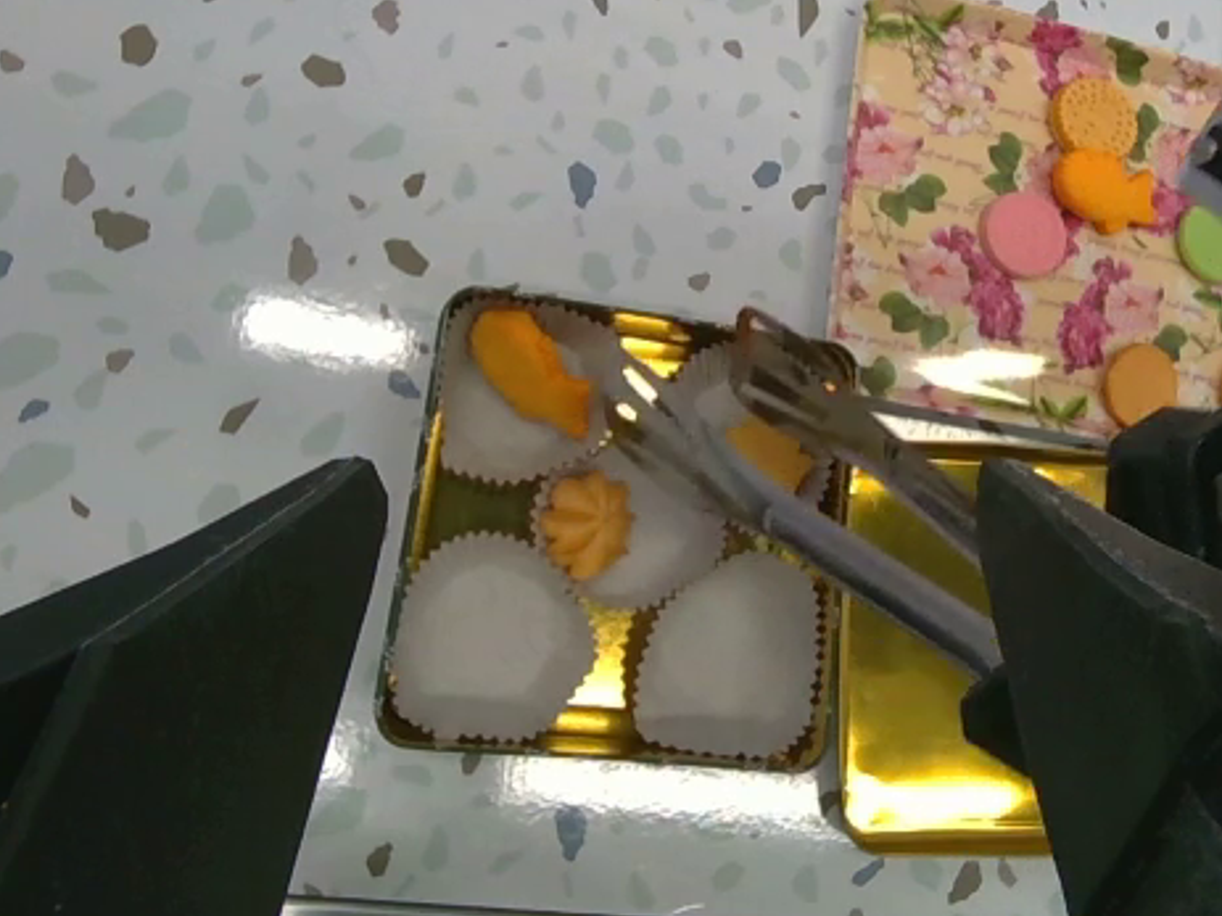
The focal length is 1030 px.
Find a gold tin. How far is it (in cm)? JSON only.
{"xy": [930, 795], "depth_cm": 44.9}
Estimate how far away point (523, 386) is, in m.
0.417
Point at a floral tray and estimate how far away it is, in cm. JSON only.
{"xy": [959, 75], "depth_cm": 52.8}
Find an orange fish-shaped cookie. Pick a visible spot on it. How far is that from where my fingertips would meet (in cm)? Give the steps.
Where the fingertips would meet: pixel (675, 479), depth ≈ 14.8 cm
Orange fish-shaped cookie: pixel (1093, 183), depth ≈ 51.0 cm
Ahead = object depth - fingertip depth = 51.0 - 14.8 = 36.2 cm
Right of the fingertips ≈ 18.8 cm
Down from the fingertips ≈ -8.7 cm
Total distance = √(ahead² + right² + down²) = √(36.2² + 18.8² + (-8.7)²) = 41.7 cm
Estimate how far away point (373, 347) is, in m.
0.433
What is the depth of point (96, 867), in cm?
8.0
